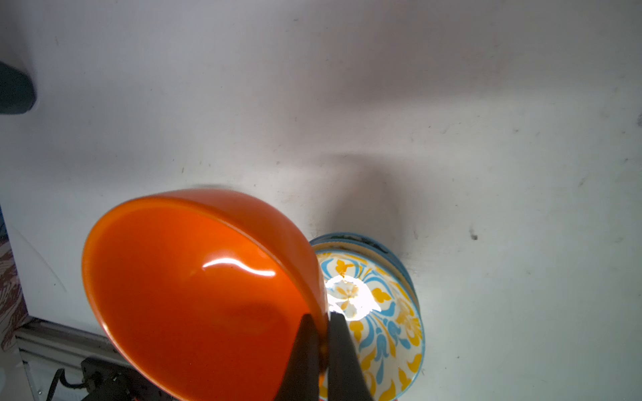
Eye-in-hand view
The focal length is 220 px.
- Could you estimate how far pixel 394,172 is from the camera (cm)?
- 22.9 cm, roughly.
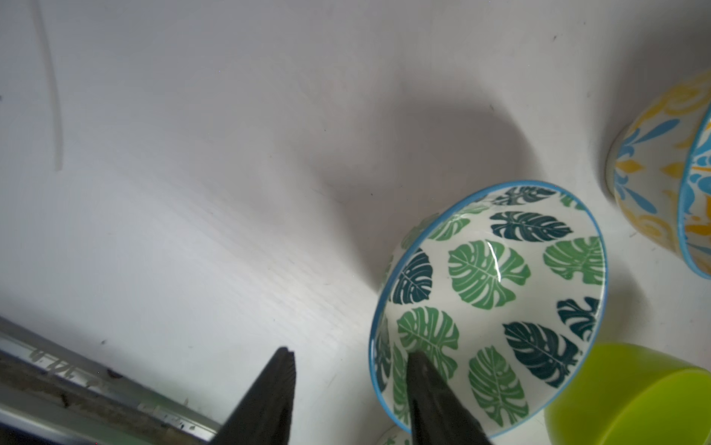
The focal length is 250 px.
- Could you estimate how far pixel 531,204 is from the camera (cm)?
- 12.0 cm, roughly.
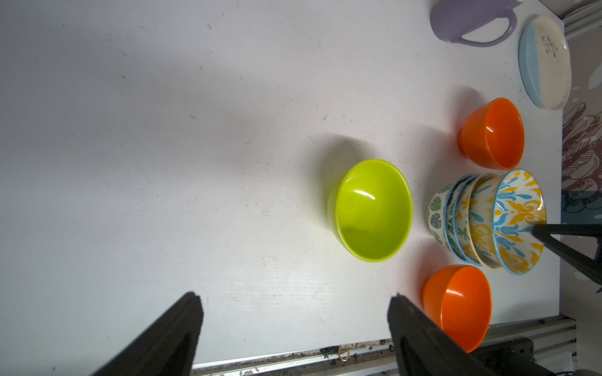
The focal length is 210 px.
- Could you estimate how far pixel 133,321 is from the camera (cm)?
- 20.6 cm, roughly.
